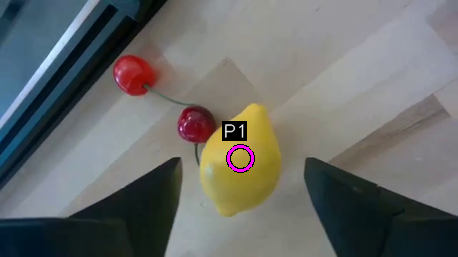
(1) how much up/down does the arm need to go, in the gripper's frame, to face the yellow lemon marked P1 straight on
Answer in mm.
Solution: 3 millimetres up.
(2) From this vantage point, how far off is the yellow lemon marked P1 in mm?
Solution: 111 millimetres.
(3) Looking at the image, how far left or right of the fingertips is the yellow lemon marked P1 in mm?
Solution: 5 millimetres to the left.
